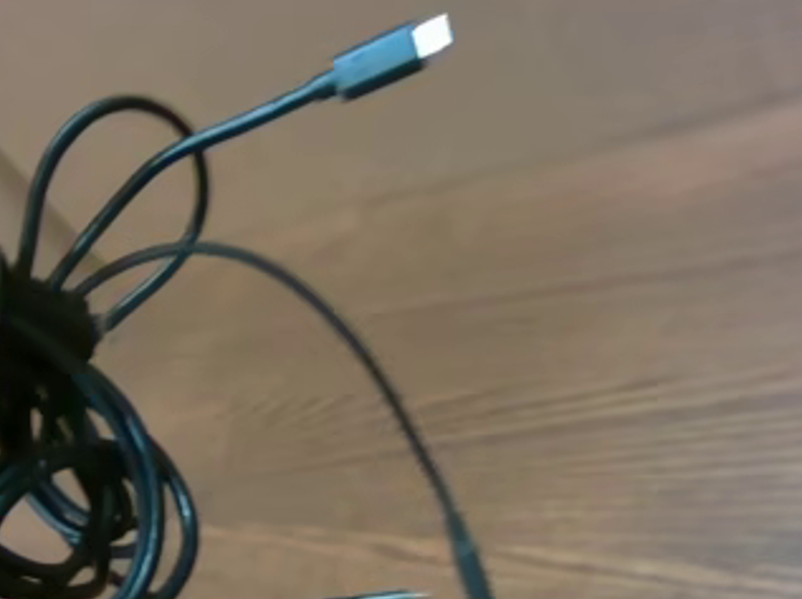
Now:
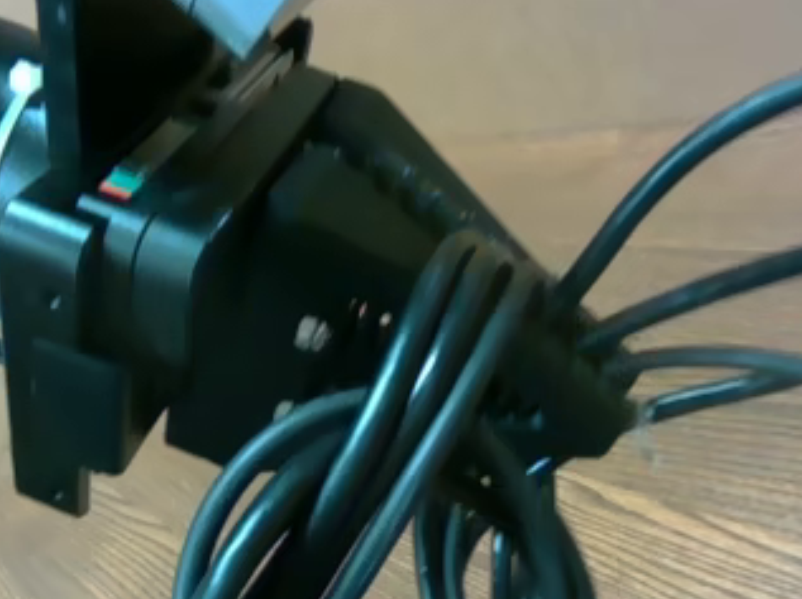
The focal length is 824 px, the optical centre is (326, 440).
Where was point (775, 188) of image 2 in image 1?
[491, 236]
